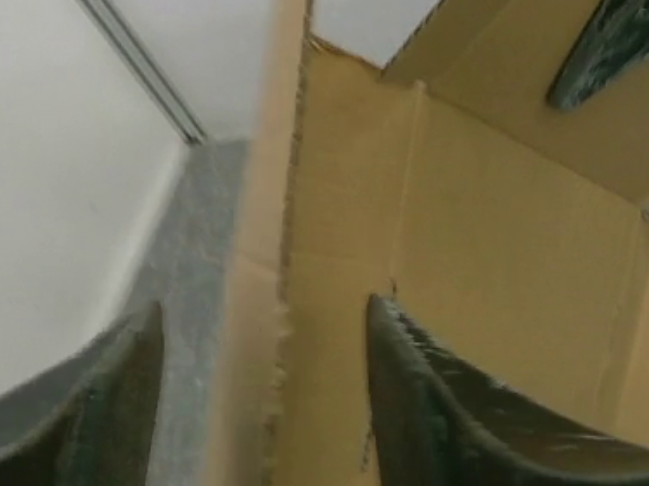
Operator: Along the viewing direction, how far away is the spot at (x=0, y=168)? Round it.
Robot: 74 centimetres
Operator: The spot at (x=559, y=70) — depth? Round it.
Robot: 24 centimetres
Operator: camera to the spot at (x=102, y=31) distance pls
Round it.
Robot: 88 centimetres
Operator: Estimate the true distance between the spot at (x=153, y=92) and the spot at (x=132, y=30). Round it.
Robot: 10 centimetres
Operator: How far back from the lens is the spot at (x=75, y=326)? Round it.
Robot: 83 centimetres
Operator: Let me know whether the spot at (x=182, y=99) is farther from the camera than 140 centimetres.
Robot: No
